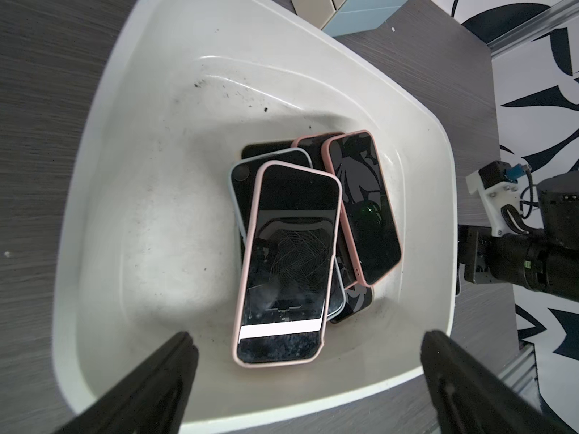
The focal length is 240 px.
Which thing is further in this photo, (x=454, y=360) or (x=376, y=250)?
(x=376, y=250)

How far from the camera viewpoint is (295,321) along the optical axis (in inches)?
7.76

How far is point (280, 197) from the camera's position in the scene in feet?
0.642

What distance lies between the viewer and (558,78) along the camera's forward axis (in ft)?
1.644

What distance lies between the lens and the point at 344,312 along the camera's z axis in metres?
0.277

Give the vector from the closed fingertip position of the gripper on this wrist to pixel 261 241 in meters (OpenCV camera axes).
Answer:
(-0.026, -0.031, 0.093)

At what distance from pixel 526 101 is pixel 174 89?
0.770 m

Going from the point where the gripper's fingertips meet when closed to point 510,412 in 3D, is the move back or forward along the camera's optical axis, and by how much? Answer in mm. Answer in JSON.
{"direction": "back", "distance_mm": 42}

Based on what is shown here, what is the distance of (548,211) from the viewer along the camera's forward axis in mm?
213

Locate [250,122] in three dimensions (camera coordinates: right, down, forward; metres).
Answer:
(-0.039, -0.091, 0.248)

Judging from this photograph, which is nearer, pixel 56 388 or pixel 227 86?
pixel 56 388

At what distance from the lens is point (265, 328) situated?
0.622 feet

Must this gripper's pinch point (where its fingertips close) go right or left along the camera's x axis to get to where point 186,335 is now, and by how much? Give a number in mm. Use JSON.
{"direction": "left", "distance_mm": 47}

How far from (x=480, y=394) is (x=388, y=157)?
302mm

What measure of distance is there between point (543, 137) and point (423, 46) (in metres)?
0.384

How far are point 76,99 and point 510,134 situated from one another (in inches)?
32.60

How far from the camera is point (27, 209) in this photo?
0.564 ft

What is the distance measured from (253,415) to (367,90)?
0.288 m

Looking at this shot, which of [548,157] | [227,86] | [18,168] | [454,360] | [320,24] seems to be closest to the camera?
[454,360]

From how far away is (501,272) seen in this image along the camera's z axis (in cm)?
27.4

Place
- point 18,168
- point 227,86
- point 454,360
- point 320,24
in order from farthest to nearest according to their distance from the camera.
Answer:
point 320,24 > point 227,86 > point 18,168 > point 454,360

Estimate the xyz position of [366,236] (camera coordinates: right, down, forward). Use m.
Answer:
(0.081, 0.019, 0.250)

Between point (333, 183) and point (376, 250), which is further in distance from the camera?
point (376, 250)

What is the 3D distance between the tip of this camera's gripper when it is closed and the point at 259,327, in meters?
0.100

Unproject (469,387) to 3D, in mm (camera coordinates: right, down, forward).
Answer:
(49, 44, 65)

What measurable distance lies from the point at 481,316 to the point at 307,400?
0.466 meters

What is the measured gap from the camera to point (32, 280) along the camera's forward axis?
0.172 metres
